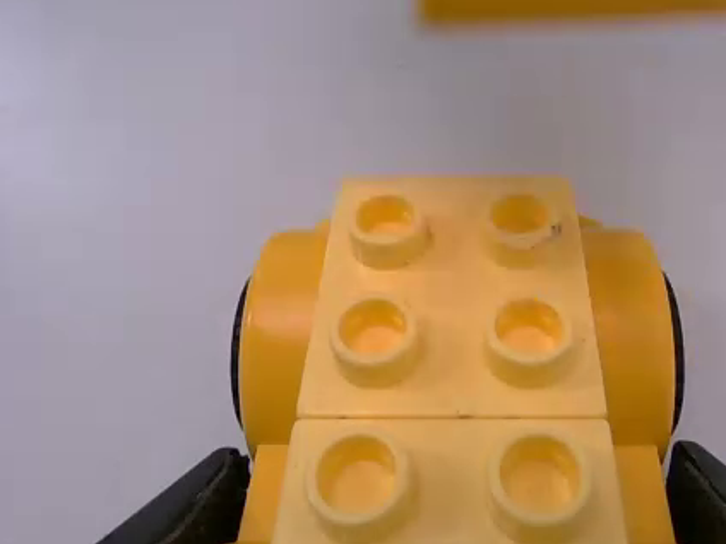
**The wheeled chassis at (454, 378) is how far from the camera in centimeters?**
Approximately 7.1 cm

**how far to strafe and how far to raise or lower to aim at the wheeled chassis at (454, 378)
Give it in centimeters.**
Left by 0.1 cm, up by 2.9 cm

